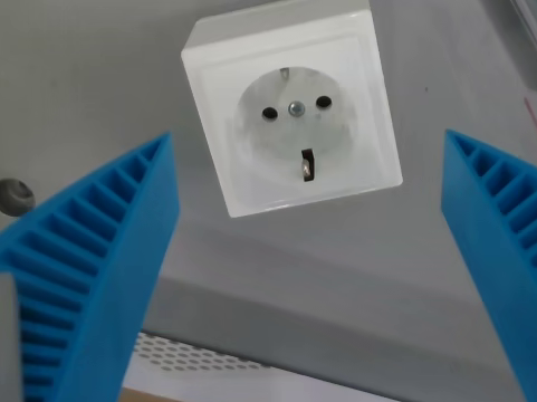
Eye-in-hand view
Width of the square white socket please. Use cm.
6 centimeters
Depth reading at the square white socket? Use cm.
21 centimeters
